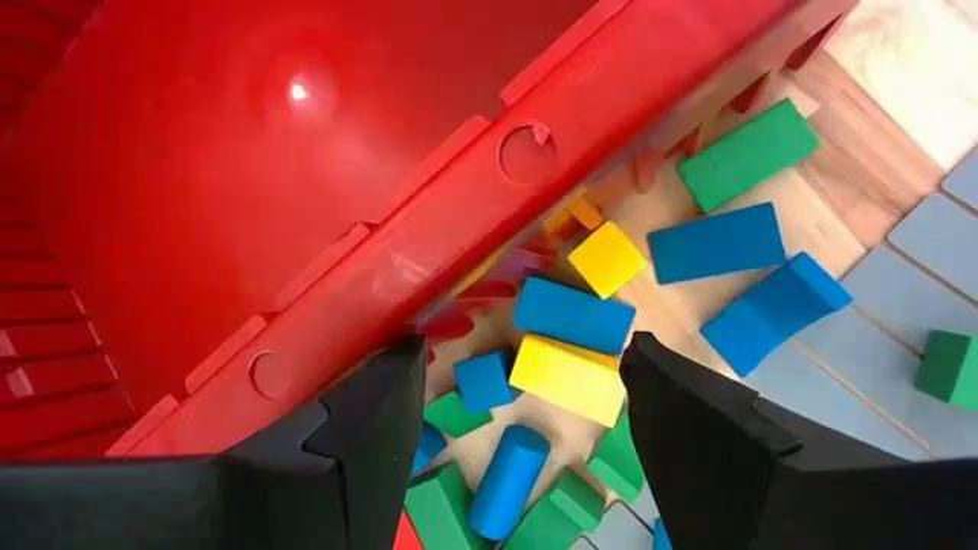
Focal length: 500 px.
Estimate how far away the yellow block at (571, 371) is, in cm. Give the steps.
Actual span ≈ 3.3 cm
Endpoints: (558, 407), (581, 348)
Span in pixels = √((581 − 558)² + (407 − 348)²) = 63 px
Distance = focal length × actual span ÷ span in pixels = 500 × 3.3 ÷ 63 = 26.2 cm
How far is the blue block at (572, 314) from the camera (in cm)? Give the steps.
Actual span ≈ 3.0 cm
Endpoints: (564, 341), (580, 290)
Span in pixels = √((580 − 564)² + (341 − 290)²) = 53 px
Distance = focal length × actual span ÷ span in pixels = 500 × 3.0 ÷ 53 = 28.3 cm
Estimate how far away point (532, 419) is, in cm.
30.5
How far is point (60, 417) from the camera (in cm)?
29.2
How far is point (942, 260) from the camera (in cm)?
23.4
